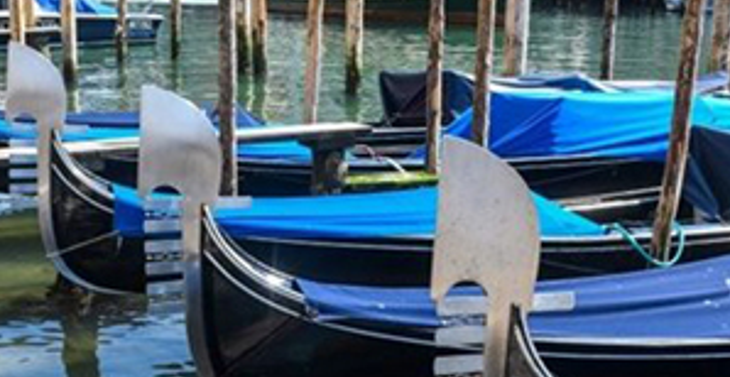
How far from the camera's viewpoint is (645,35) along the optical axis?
25.7m

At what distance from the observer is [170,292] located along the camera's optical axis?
5300 millimetres

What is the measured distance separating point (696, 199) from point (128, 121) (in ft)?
15.6

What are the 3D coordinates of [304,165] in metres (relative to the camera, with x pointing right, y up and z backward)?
(-0.44, 0.17, -8.01)

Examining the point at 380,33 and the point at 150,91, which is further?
the point at 380,33

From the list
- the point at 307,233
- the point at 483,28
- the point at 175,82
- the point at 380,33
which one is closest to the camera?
the point at 307,233

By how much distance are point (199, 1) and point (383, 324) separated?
31.4m

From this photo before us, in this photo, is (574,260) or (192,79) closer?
(574,260)

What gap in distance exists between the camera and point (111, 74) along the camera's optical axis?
1887 centimetres

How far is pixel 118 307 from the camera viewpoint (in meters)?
6.56

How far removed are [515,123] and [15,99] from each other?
142 inches

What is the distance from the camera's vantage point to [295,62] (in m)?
21.1

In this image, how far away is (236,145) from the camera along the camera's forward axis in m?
7.28

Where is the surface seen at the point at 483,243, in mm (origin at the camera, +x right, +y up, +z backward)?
(325, -153, -3057)

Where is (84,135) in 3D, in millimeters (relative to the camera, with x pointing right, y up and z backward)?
(-2189, 412, -8460)

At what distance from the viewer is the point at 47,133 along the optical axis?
581 cm

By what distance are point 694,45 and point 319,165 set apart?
313 cm

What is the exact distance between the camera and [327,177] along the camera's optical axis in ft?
26.1

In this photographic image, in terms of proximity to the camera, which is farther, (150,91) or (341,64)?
(341,64)

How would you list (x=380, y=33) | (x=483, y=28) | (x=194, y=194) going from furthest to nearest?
1. (x=380, y=33)
2. (x=483, y=28)
3. (x=194, y=194)

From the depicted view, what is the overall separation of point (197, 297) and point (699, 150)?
3.64 m

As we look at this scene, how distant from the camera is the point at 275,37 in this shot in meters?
25.6

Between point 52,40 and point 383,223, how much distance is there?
1710 cm
